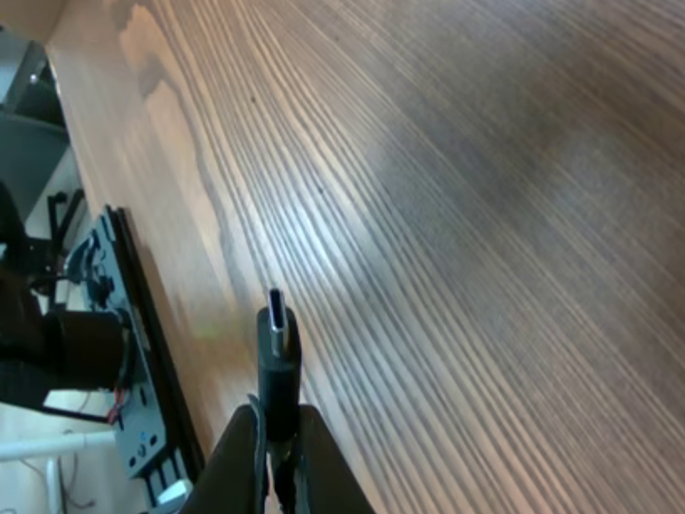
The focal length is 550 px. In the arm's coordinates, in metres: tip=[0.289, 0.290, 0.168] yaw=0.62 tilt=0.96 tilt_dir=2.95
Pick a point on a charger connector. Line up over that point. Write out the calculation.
Charger connector: pixel (277, 344)
Spot straight below the gripper: (588, 385)
Error right in the picture ≈ 0.005 m (as if seen from straight overhead; perspective puts the point's pixel left of the landing spot)
Error up in the picture ≈ 0.015 m
Picture right, in the arm's axes = (cos(yaw), sin(yaw)) = (cos(0.62), sin(0.62)) = (0.814, 0.581)
Picture up, in the arm's axes = (-sin(yaw), cos(yaw)) = (-0.581, 0.814)
Move = error right × picture right + error up × picture up = 0.005 × (0.814, 0.581) + 0.015 × (-0.581, 0.814) = (-0.005, 0.015) m
Target = tip + move = (0.289, 0.290) + (-0.005, 0.015) = (0.284, 0.305) m
Distance to move = √((-0.005)² + 0.015²) = 0.016 m
Lined up already (within 0.02 m)? 0.016 < 0.02, so yes
